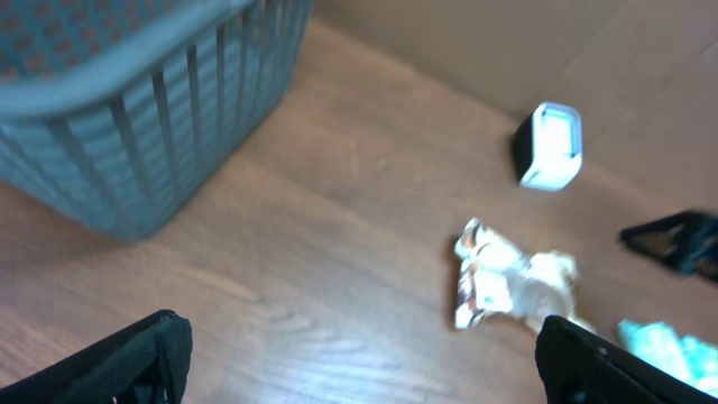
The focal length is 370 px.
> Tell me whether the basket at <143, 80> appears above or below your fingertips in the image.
above
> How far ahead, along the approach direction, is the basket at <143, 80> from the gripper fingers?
about 7 inches
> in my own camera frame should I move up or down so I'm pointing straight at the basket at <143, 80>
up
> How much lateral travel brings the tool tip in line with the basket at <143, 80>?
5 inches left
